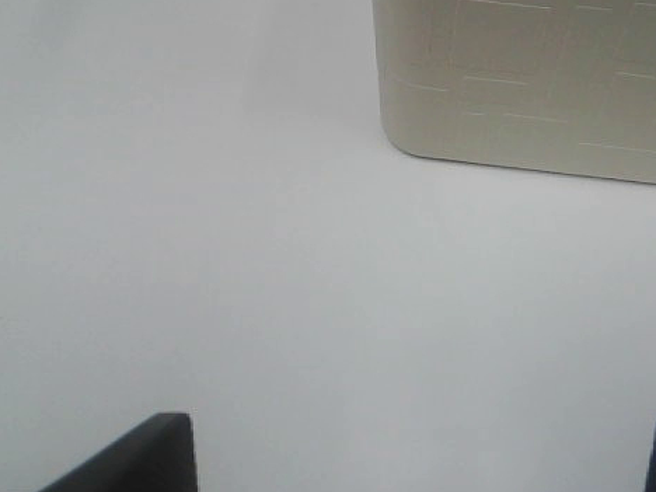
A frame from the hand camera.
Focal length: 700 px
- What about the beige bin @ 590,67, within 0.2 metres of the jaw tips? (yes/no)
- No.
